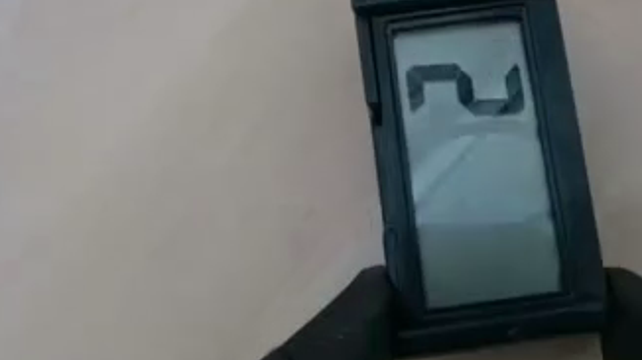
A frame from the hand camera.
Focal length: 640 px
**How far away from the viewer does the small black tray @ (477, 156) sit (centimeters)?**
~10.1 cm.

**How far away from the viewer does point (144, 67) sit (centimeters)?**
~13.6 cm.

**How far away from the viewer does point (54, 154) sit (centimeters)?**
~13.8 cm.

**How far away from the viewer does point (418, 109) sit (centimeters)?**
~10.4 cm.

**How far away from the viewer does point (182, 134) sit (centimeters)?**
~13.1 cm.

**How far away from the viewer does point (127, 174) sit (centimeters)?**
~13.3 cm.

